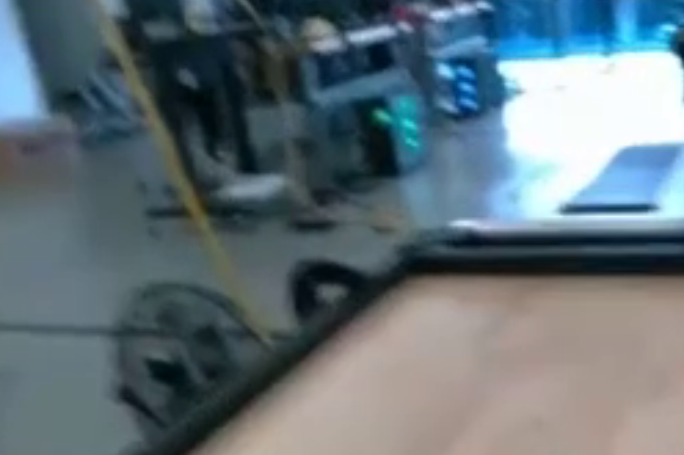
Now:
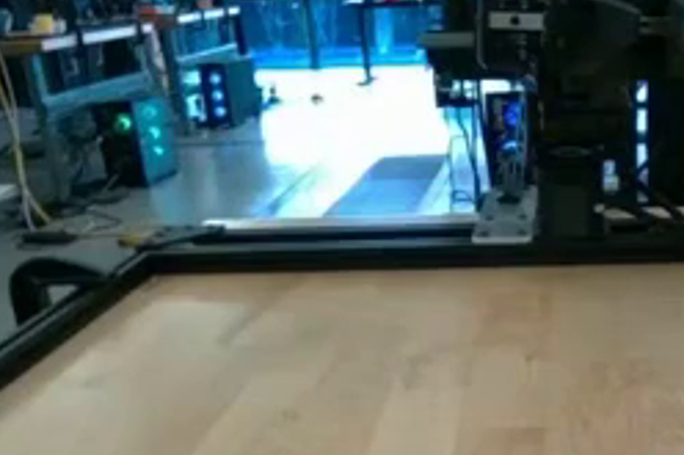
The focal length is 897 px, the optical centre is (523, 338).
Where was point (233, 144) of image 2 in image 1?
[478, 134]
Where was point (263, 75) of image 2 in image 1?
[506, 66]
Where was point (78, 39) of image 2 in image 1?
[345, 40]
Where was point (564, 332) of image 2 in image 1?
out of view
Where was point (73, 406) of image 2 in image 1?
[342, 402]
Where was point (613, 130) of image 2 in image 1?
out of view
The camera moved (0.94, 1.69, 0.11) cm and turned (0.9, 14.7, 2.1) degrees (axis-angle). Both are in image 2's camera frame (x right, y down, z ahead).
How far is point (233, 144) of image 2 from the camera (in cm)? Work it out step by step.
In image 1: (478, 134)
Lens distortion: small
Without the rotation = (478, 134) rotated by (-0.9, -14.7, -2.1) degrees = (232, 146)
Parallax in y = 146 - 144 = 2 px, too small to triangulate
Estimated depth ≈ 472.5 cm
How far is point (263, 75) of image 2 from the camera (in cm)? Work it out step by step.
In image 1: (506, 66)
Lens distortion: small
Without the rotation = (506, 66) rotated by (-0.9, -14.7, -2.1) degrees = (260, 76)
Parallax in x = 260 - 263 = -3 px, too small to triangulate
Estimated depth ≈ 479.0 cm
